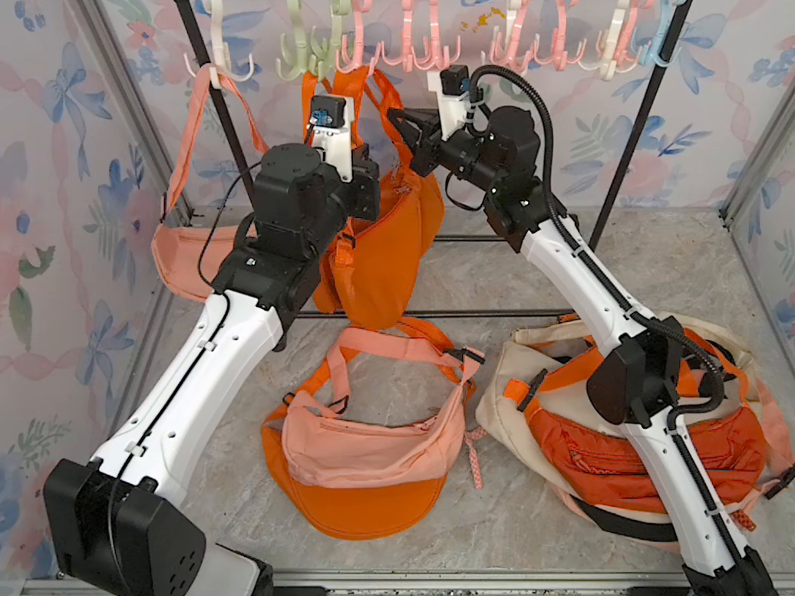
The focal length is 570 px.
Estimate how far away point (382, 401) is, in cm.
96.5
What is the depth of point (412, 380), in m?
0.986
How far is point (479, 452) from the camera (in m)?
0.901
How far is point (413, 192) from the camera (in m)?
0.970
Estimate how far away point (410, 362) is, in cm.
100.2
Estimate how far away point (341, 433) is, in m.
0.885
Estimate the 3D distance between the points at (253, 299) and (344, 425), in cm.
43.1
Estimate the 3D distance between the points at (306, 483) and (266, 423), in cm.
15.1
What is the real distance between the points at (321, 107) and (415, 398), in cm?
53.9
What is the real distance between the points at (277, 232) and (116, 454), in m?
0.234
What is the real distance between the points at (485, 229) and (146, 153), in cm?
68.7
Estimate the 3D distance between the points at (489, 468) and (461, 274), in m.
0.387
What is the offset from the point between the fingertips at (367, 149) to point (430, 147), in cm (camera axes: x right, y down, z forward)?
8.1, -0.7, 2.0
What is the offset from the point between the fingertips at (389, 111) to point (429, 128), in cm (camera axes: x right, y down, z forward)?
5.7, 3.7, -5.1
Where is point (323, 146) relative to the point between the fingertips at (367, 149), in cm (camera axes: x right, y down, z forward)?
-3.5, 2.3, -12.4
